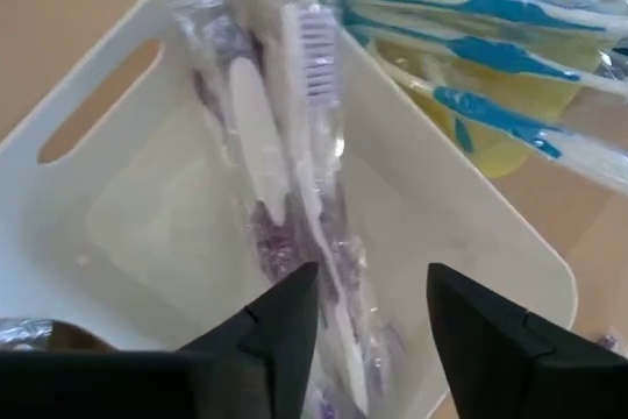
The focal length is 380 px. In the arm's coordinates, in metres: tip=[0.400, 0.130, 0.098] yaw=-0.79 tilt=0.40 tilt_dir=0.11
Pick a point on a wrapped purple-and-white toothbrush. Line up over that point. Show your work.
Wrapped purple-and-white toothbrush: pixel (293, 175)
Spot straight below the gripper: (309, 242)
Gap right in the image ≈ -0.017 m
Gap up in the image ≈ 0.032 m
Image right, in the arm's axes = (cos(yaw), sin(yaw)) = (cos(-0.79), sin(-0.79)) = (0.704, -0.710)
Image up, in the arm's axes = (-sin(yaw), cos(yaw)) = (0.710, 0.704)
Move = gap right · image right + gap up · image up = -0.017 · (0.704, -0.710) + 0.032 · (0.710, 0.704) = (0.011, 0.035) m
Target = tip + move = (0.400, 0.130) + (0.011, 0.035) = (0.411, 0.165) m
Distance to move = √(0.011² + 0.035²) = 0.037 m
Already lined up (within 0.02 m)? 0.037 ≥ 0.02, so no
